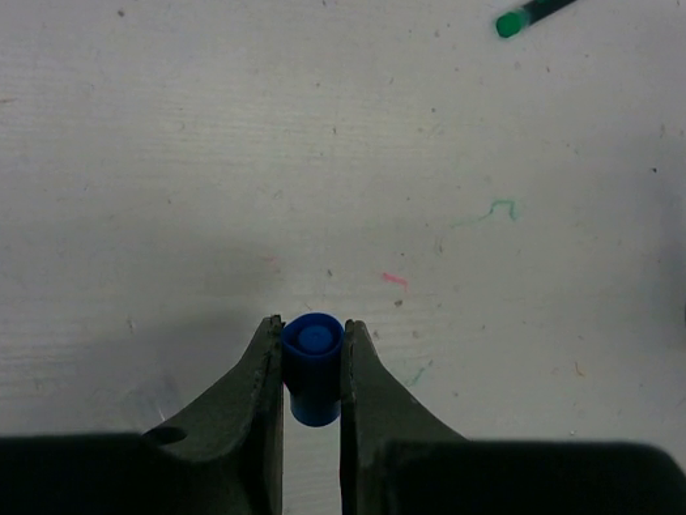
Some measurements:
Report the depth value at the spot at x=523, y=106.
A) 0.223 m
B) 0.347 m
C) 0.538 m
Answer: A
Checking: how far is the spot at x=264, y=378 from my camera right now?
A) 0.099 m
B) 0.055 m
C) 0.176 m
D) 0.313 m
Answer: A
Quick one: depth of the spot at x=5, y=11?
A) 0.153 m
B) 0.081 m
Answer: A
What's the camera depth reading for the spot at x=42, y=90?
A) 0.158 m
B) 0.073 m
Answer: A
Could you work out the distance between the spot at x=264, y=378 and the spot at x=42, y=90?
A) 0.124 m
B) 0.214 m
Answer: A
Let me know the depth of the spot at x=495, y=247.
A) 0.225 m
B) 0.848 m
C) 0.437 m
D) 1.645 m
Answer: A
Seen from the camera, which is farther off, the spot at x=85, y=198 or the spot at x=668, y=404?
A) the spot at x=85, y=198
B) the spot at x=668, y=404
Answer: B
